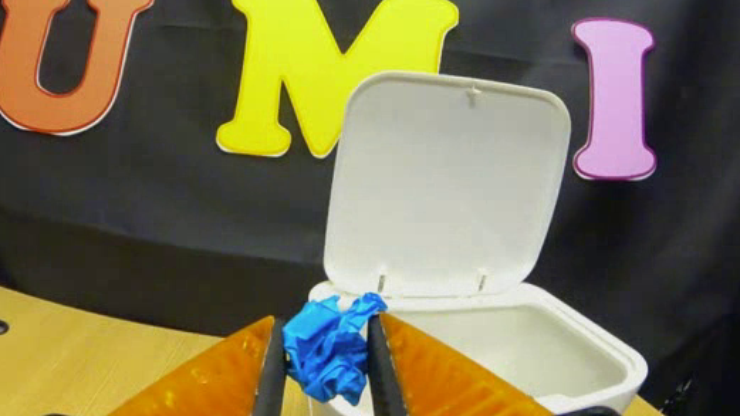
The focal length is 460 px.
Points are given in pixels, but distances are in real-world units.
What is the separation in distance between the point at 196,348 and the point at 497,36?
695 millimetres

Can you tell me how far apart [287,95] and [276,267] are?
274mm

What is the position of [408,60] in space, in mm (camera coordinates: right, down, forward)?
(58, -240, 620)

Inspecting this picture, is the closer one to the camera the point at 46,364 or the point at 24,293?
the point at 46,364

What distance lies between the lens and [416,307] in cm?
33.3

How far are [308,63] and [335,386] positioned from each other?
556mm

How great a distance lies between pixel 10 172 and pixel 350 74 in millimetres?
564

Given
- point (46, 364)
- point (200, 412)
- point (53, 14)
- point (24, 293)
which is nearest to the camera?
point (200, 412)

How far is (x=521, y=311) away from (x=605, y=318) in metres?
0.551

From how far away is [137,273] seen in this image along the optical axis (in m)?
0.600

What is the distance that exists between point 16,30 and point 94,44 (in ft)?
0.539

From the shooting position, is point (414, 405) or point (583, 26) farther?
point (583, 26)

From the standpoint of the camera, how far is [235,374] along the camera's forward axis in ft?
0.366

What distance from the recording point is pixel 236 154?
605mm

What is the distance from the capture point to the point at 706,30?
1.971 feet

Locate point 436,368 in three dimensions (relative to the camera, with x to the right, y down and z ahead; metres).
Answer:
(0.019, 0.051, 0.118)

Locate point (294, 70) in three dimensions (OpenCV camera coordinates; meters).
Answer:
(-0.105, -0.217, 0.599)

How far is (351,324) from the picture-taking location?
0.153 metres

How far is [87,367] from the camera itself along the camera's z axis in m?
0.478

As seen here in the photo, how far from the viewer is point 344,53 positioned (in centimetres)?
60.8

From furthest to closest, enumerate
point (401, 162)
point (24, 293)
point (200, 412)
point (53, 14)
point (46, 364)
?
point (24, 293) → point (53, 14) → point (46, 364) → point (401, 162) → point (200, 412)

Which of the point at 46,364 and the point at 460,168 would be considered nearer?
the point at 460,168

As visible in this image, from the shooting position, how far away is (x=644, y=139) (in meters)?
0.676
